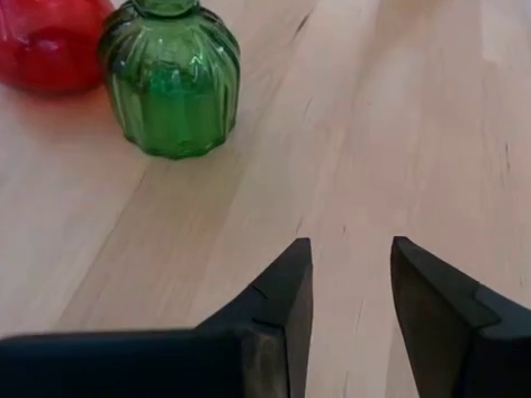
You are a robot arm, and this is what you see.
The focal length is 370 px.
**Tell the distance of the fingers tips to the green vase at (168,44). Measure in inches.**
4.6 in

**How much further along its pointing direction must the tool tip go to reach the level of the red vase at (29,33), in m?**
0.088 m

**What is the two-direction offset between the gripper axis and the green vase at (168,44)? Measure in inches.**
2.8 in to the left, 2.4 in up

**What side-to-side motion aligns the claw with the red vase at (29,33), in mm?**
142 mm to the left

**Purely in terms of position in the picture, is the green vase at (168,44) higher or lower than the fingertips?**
higher

